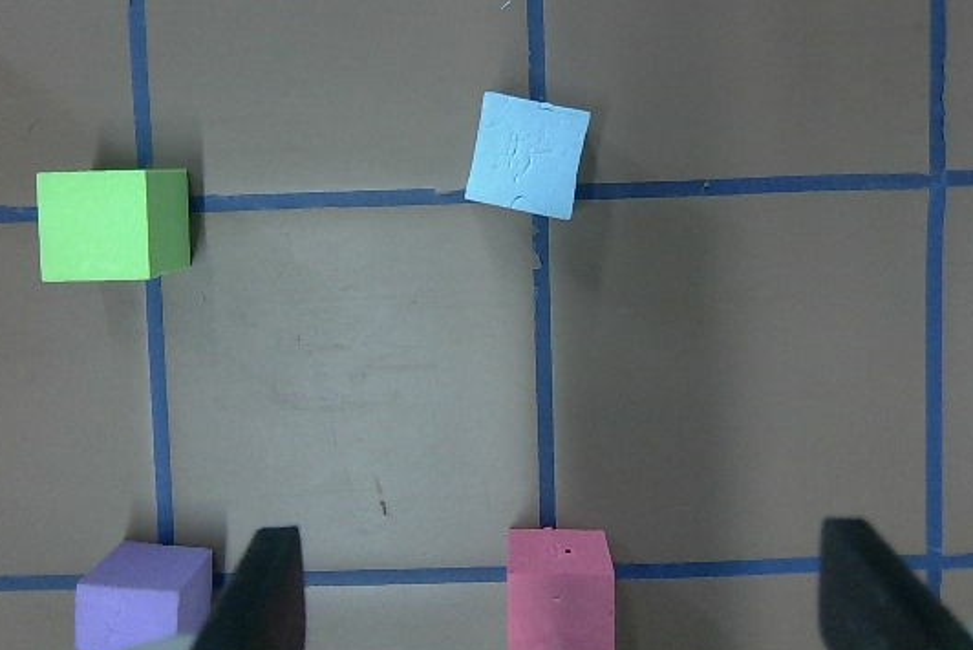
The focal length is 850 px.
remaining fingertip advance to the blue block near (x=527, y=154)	309 mm
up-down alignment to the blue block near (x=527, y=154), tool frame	up by 69 mm
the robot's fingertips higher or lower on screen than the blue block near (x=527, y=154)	lower
